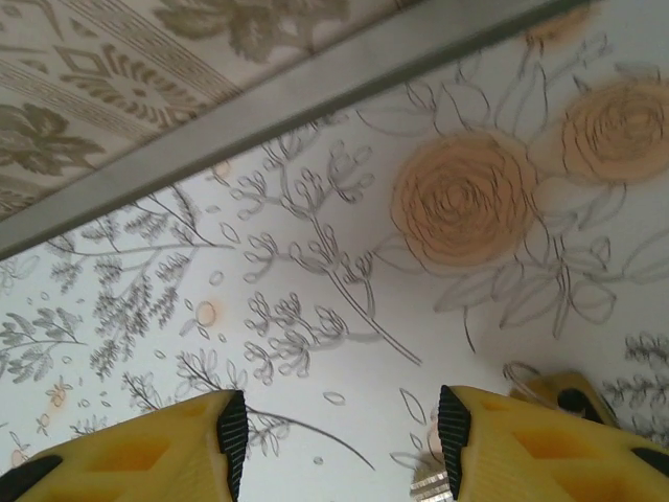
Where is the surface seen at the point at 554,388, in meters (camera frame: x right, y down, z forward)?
(0.052, 0.033, 0.097)

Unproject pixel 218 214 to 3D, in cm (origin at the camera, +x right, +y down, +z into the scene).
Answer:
(-4.5, -1.4, 15.4)

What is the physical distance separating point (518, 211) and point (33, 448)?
0.231 meters

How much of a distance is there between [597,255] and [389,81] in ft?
0.261

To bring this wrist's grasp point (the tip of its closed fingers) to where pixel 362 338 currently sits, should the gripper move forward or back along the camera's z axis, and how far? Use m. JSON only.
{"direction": "forward", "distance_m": 0.029}

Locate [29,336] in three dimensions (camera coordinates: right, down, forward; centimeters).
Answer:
(-15.4, 4.3, 20.2)

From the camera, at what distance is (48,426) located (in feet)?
0.610

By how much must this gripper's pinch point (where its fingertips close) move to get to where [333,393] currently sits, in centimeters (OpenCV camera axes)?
(-0.2, 0.8, 3.1)

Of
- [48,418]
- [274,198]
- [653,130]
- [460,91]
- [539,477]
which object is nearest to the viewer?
[539,477]

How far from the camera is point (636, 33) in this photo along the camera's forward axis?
10.0 centimetres

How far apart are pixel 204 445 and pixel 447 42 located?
0.125 meters

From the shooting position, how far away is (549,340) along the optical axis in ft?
0.328

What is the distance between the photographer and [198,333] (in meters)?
0.152

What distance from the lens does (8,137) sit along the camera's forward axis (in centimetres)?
18.8

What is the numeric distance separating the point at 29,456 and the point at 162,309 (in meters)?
0.109

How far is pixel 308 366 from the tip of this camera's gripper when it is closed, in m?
0.037

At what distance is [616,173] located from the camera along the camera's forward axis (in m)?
0.098

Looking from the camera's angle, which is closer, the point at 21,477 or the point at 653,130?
the point at 21,477

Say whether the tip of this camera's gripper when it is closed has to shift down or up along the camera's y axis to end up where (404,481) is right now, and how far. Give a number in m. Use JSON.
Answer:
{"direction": "down", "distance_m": 0.028}

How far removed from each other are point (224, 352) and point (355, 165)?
0.262ft

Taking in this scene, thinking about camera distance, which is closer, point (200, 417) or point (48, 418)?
point (200, 417)

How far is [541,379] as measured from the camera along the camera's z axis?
0.100m

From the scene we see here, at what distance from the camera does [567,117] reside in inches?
4.11

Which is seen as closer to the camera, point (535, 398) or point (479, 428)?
point (479, 428)

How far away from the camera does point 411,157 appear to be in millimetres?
122

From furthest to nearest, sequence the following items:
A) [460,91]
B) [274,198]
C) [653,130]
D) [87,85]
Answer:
[87,85] > [274,198] > [460,91] > [653,130]
